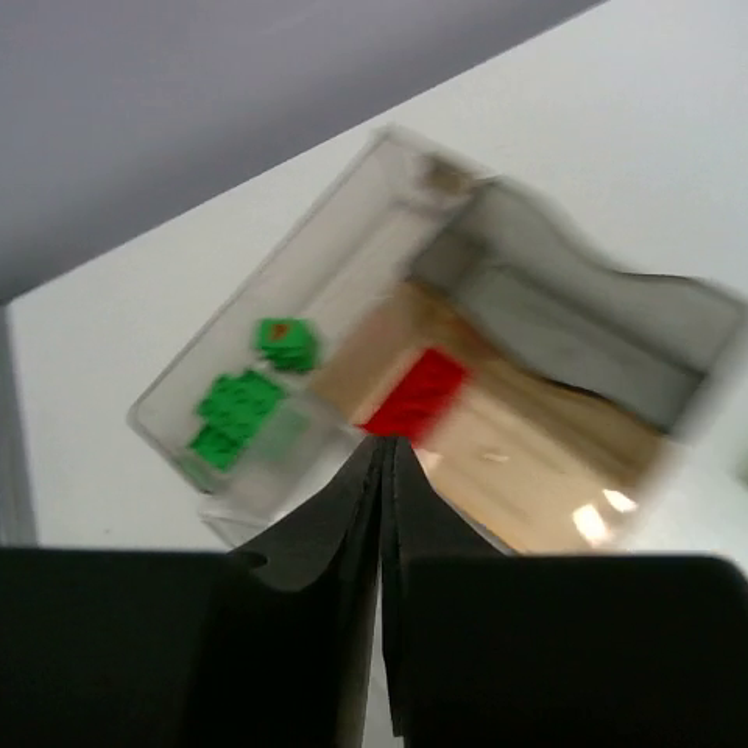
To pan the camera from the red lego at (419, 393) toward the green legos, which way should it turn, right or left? left
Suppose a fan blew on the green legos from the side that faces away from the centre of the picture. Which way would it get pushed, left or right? right
